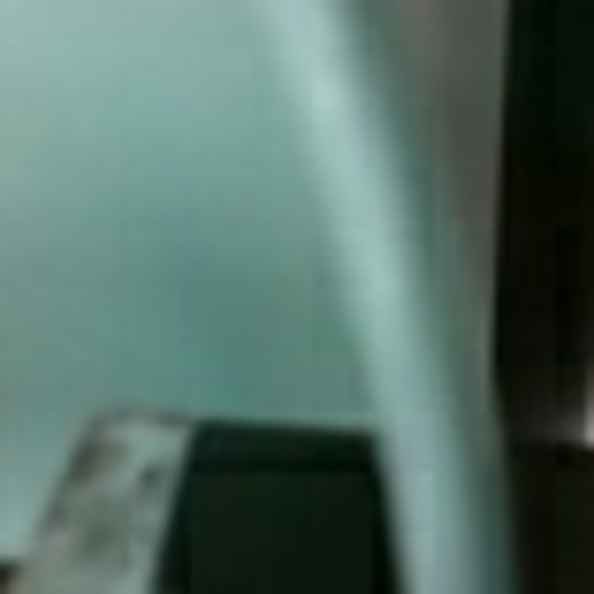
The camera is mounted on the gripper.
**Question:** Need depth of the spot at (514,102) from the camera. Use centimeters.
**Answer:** Around 16.7 cm.

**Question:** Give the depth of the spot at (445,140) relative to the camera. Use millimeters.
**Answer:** Around 224 mm.

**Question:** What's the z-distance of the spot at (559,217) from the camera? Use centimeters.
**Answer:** Around 17.1 cm.

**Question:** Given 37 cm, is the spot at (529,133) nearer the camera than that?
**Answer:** Yes.

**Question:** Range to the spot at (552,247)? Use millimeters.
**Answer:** Around 173 mm.

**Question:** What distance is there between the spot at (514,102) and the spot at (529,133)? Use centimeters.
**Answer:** Around 0.5 cm.

